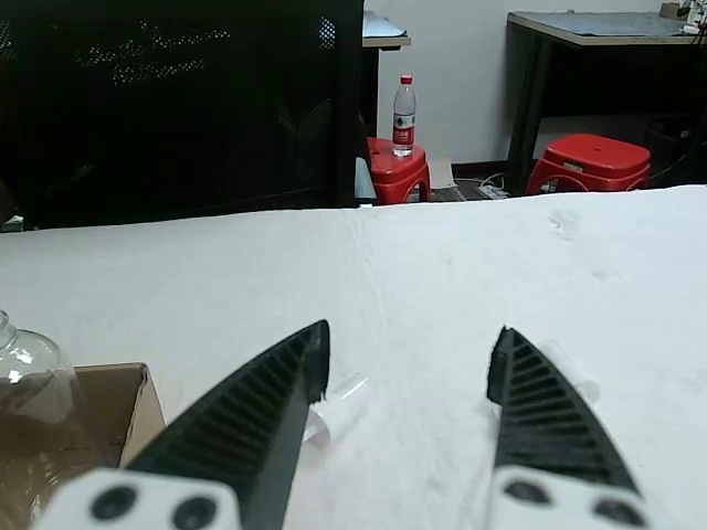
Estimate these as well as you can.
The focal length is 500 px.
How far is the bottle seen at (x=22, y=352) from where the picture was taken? I'd say 20.0 cm.
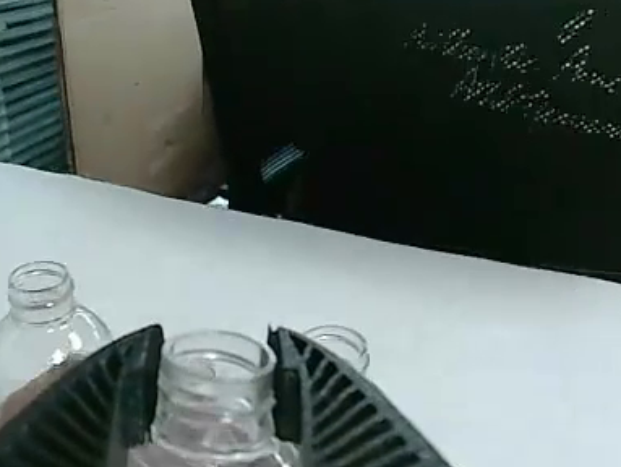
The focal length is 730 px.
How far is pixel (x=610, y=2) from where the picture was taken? I'd say 47.1 cm.
